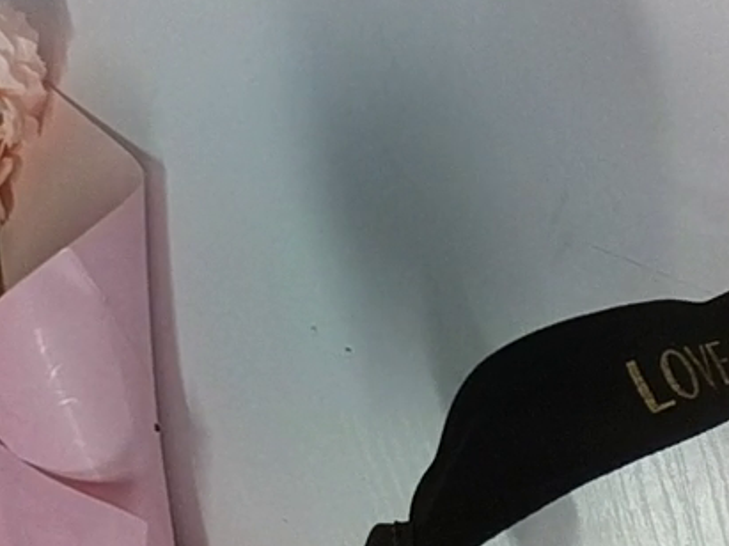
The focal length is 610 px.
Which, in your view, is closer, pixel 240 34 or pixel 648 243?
pixel 648 243

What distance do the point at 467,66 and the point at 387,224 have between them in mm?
53

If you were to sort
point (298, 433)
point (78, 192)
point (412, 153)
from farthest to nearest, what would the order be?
point (78, 192) → point (298, 433) → point (412, 153)

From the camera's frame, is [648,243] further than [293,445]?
No

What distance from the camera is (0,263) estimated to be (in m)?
0.26

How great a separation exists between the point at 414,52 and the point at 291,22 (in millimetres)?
45

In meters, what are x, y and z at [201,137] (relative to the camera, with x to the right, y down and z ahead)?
(-0.058, -0.047, 0.208)

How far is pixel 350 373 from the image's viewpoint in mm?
194

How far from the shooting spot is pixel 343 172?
18.8cm

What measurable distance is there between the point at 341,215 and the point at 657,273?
0.10 m

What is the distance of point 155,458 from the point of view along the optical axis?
0.657 ft

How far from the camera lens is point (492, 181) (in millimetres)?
170

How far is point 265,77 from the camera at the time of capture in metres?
0.20

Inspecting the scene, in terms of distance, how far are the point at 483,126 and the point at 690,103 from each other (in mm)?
60

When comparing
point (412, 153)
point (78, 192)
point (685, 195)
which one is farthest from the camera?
point (78, 192)

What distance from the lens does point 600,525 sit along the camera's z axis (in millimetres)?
167

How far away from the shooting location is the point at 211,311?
213 millimetres

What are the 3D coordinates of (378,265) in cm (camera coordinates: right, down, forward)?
(0.4, -0.2, 18.7)

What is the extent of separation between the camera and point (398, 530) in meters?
0.09

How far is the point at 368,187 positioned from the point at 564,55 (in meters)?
0.07

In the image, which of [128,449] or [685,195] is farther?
[128,449]

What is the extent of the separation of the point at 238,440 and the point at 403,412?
0.07m

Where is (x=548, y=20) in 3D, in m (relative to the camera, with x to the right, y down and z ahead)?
(0.052, -0.072, 0.158)
